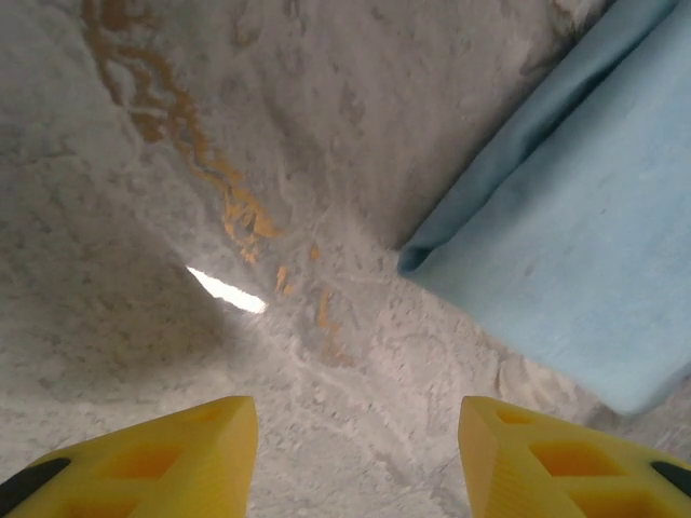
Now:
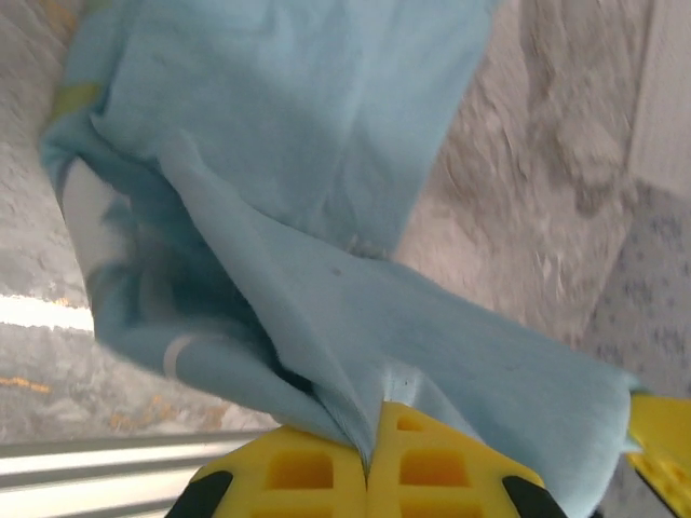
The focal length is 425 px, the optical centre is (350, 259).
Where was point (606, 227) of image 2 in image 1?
out of view
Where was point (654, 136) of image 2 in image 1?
out of view
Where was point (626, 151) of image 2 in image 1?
out of view
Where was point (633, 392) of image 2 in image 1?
moved
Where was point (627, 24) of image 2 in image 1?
out of view
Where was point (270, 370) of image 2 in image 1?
on the gripper
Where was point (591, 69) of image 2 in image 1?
out of view
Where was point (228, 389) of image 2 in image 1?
moved
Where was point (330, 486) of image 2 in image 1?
on the gripper
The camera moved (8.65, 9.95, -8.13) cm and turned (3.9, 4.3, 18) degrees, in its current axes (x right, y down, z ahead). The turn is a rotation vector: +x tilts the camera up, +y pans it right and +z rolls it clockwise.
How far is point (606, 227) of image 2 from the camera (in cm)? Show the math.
Same point in image 1: out of view, so can't triangulate
Depth: about 60.4 cm
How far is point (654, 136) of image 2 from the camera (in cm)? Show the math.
Same point in image 1: out of view, so can't triangulate
Depth: about 52.3 cm
